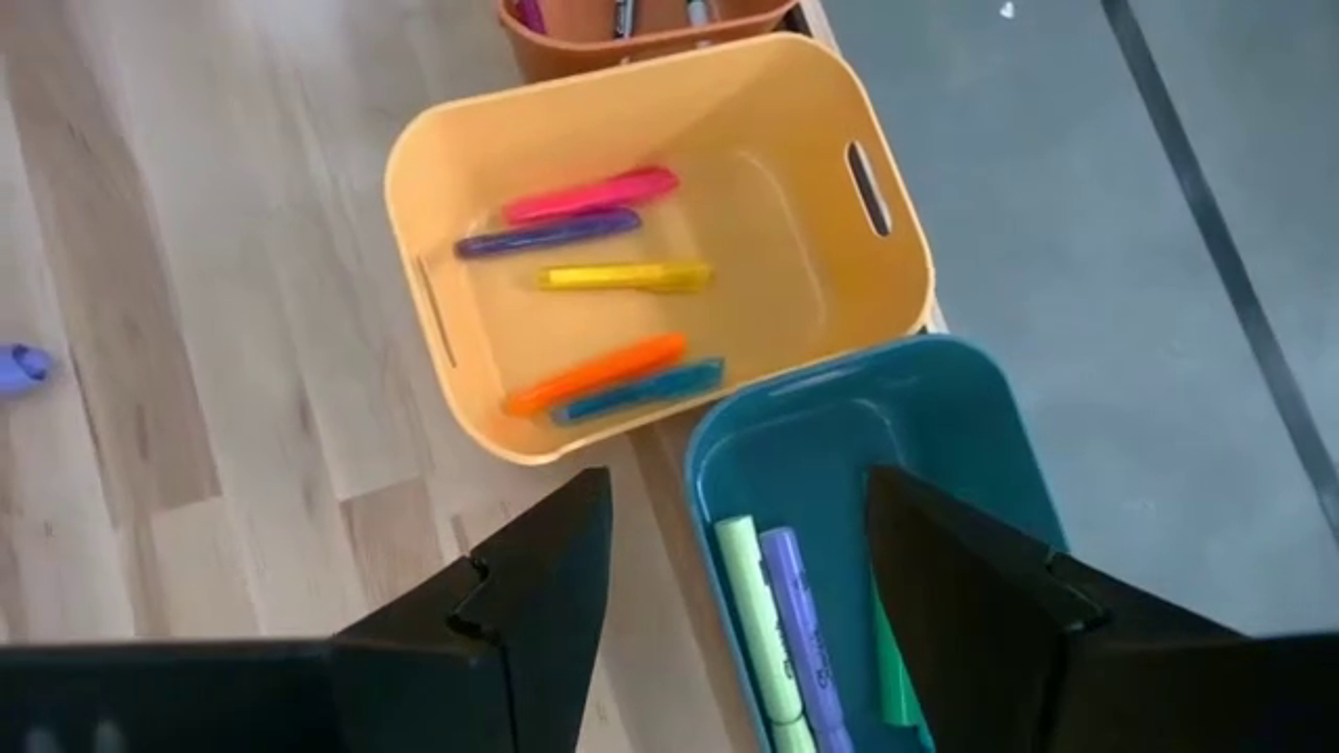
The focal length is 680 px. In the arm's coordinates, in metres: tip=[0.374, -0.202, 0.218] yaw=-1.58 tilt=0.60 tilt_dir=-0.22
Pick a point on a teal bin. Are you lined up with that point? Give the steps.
Teal bin: pixel (984, 452)
Where the gripper would land if it went straight down: (633, 520)
Gap right in the picture ≈ 0.154 m
Gap up in the picture ≈ 0.029 m
Picture right, in the arm's axes = (cos(yaw), sin(yaw)) = (cos(-1.58), sin(-1.58)) = (-0.009, -1.000)
Picture up, in the arm's axes = (-sin(yaw), cos(yaw)) = (1.000, -0.009)
Move = gap right * picture right + gap up * picture up = 0.154 * (-0.009, -1.000) + 0.029 * (1.000, -0.009) = (0.028, -0.154) m
Target = tip + move = (0.374, -0.202) + (0.028, -0.154) = (0.402, -0.356) m
Length of the move = sqrt(0.028^2 + (-0.154)^2) = 0.157 m
Lined up (within 0.02 m)? 0.157 >= 0.02, so no
